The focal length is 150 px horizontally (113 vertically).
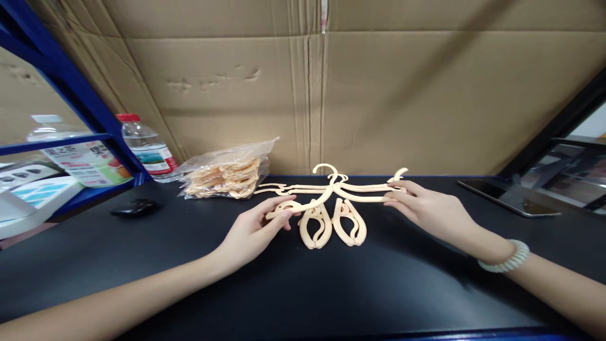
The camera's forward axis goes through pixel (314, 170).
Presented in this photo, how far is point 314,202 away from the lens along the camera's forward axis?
0.26m

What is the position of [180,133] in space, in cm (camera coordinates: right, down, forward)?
(-37.9, -14.0, 42.6)

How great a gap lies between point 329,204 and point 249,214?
0.17m

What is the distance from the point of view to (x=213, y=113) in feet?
1.32

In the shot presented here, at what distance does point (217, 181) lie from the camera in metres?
0.37

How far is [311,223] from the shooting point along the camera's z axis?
0.28m

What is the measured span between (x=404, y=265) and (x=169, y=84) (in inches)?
26.27

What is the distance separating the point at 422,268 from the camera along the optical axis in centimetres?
21.2

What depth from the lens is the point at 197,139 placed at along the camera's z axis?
0.44 m

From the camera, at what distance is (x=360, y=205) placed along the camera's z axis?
1.093 ft

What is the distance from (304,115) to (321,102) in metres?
0.06

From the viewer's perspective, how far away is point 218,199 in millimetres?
358

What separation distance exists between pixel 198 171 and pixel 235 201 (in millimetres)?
117

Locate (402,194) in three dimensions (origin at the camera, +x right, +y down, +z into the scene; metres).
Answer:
(0.145, 0.054, 0.247)

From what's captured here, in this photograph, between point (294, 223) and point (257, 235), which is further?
point (294, 223)

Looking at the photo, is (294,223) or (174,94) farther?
(174,94)

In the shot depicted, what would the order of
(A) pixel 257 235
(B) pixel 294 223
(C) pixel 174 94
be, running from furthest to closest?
(C) pixel 174 94 > (B) pixel 294 223 > (A) pixel 257 235

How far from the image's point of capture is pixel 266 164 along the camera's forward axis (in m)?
0.45

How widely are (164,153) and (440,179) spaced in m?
0.80

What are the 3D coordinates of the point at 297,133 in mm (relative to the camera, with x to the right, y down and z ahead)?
(-47, -138, 423)

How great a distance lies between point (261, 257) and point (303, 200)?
0.17 m

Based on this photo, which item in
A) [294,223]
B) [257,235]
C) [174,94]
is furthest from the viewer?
[174,94]
